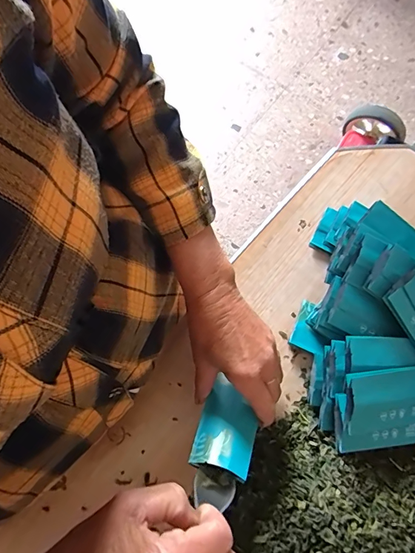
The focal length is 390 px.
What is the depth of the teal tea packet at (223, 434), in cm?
35.9
